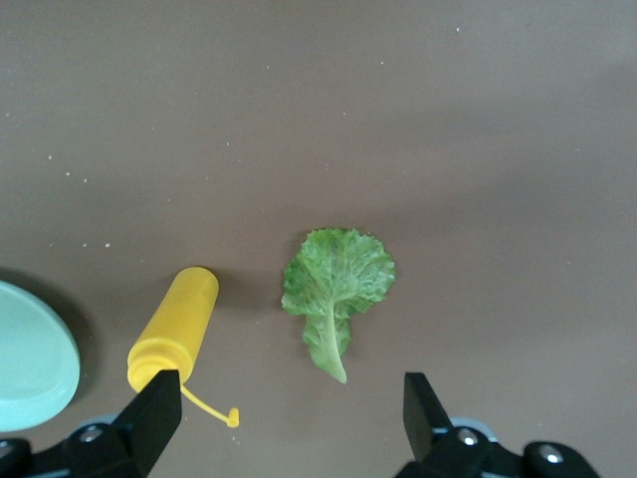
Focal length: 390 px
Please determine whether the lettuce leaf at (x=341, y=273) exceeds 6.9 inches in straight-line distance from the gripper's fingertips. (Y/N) Y
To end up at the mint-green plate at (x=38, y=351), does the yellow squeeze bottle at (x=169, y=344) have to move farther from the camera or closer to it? farther
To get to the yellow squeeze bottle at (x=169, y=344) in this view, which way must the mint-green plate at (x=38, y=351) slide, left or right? right
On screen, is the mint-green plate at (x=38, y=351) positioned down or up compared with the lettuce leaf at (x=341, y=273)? down
